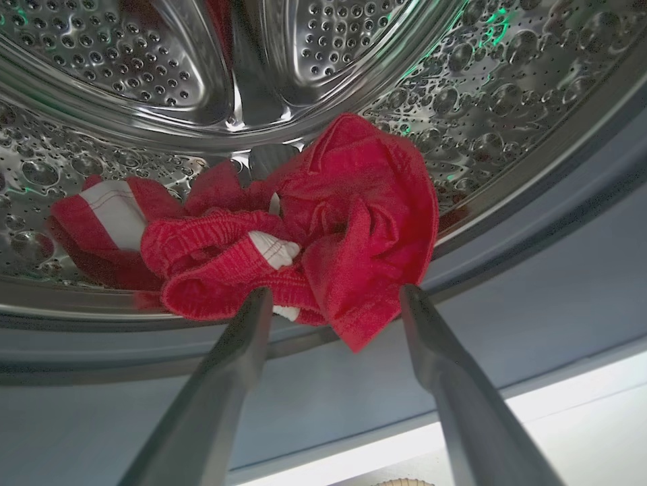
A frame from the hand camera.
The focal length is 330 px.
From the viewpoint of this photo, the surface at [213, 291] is 13.3 cm away.
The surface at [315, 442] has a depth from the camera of 13.6 cm.
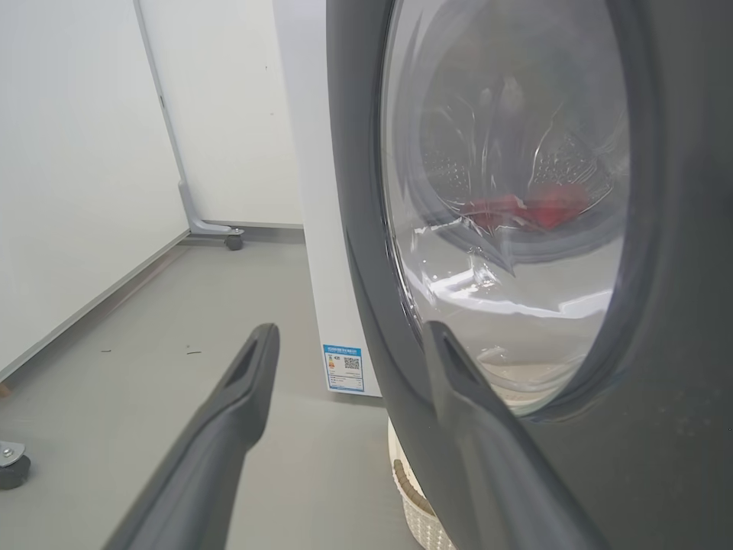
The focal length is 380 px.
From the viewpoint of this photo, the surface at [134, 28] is 85.7 cm away.
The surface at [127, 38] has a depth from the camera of 84.6 cm.
